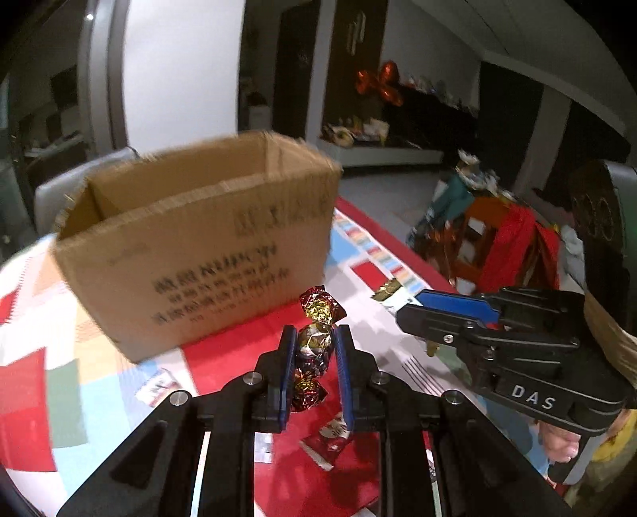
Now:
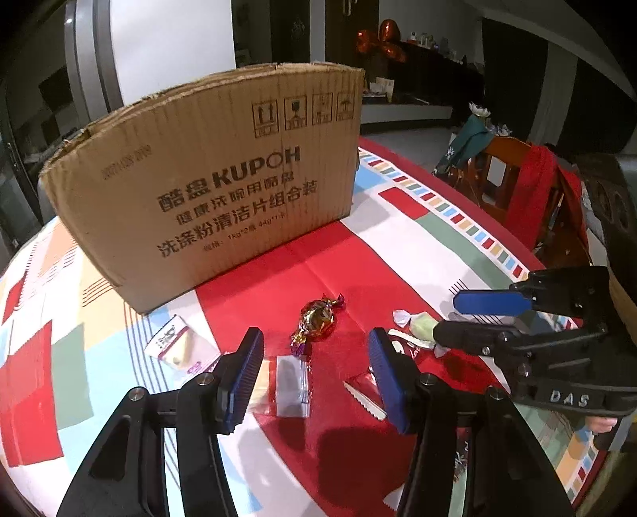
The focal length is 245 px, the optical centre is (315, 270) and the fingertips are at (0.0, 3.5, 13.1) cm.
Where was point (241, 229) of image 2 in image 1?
[222, 307]
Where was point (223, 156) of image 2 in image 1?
[209, 253]
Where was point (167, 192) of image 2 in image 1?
[161, 279]
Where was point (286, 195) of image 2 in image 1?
[262, 281]
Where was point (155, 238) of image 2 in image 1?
[149, 311]
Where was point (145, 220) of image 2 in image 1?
[142, 298]
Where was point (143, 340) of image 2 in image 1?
[134, 386]
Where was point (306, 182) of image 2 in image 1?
[280, 271]
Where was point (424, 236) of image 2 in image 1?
[387, 313]
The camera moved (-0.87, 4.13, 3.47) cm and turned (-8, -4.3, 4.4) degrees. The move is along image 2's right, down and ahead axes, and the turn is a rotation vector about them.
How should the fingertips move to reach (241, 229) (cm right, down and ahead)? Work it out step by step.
In image 1: (222, 307)
Lens distortion: too large to triangulate
Estimated depth ≈ 18.4 cm
Right of the camera ≈ -5.8 cm
Down from the camera ≈ -3.2 cm
Offset = (right, down, depth) - fingertips = (-5.8, -3.2, 18.4) - (0.0, 3.5, 13.1) = (-5.8, -6.7, 5.3) cm
Between the fingers? no
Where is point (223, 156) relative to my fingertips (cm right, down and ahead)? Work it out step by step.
In image 1: (209, 253)
Lens distortion: too large to triangulate
Estimated depth ≈ 13.2 cm
Right of the camera ≈ -5.7 cm
Down from the camera ≈ -7.0 cm
Offset = (right, down, depth) - fingertips = (-5.7, -7.0, 13.2) - (0.0, 3.5, 13.1) = (-5.7, -10.5, 0.1) cm
Between the fingers? no
